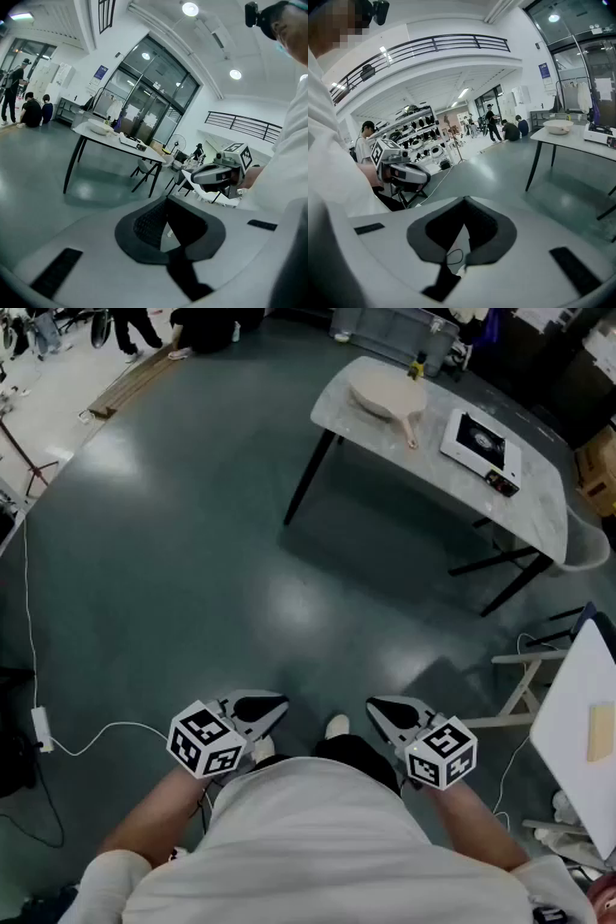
### What distance separates the stove at (131, 142) from the camera? Roughly is fine. Write numbers in words.
three feet

### Does the surface at (156, 83) fall at a range of less than 20 feet from the camera? (yes/no)
yes

### In this picture, how far from the camera is the surface at (226, 86)? Roughly is fine. Write numbers in words.
ten feet

### Report the depth value at the pan at (98, 126). Roughly is fine. Write numbers in words.
three feet

